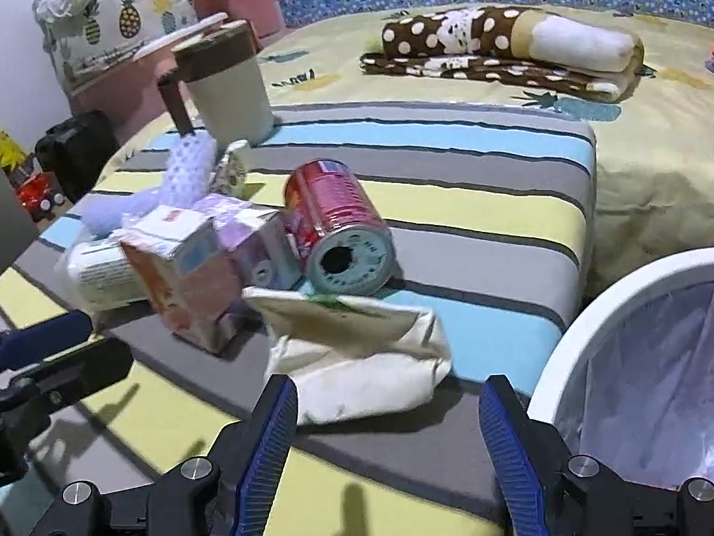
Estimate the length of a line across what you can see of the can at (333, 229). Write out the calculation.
Actual span ~ 4.6 cm
Edges: (294, 241), (379, 216)
Span in the image = sqrt((379 - 294)**2 + (241 - 216)**2) = 89 px
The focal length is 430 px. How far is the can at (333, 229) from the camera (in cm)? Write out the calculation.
Depth = focal length * actual span / span in the image = 430 * 4.6 / 89 = 22.2 cm
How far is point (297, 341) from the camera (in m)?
0.191
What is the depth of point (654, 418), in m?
0.227
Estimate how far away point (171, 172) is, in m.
0.268
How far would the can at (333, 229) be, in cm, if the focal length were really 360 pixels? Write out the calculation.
Depth = focal length * actual span / span in the image = 360 * 4.6 / 89 = 18.6 cm
